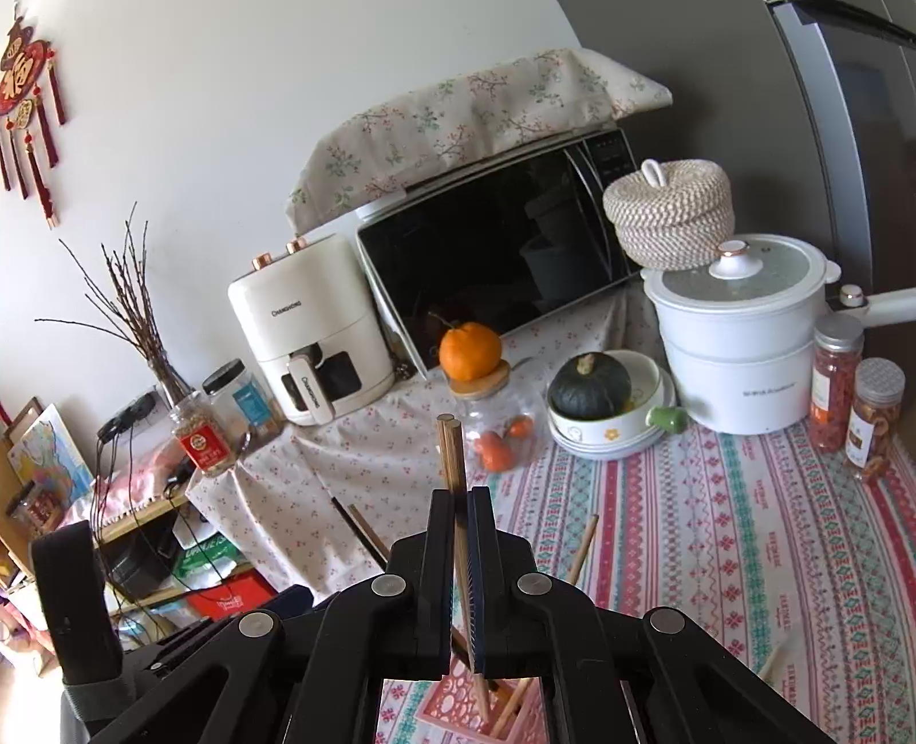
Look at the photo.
**Question:** Which one is deeper in the image, the squash seen at (589, 388) or the basket seen at (669, 213)?
**Answer:** The squash.

**Question:** How far should the jaws open to grab the squash seen at (589, 388) (centimeters)?
**Answer:** 10.3 centimetres.

**Question:** Can you estimate how far the basket seen at (669, 213) is from the squash seen at (589, 388) (centimeters)?
**Answer:** 22.5 centimetres.

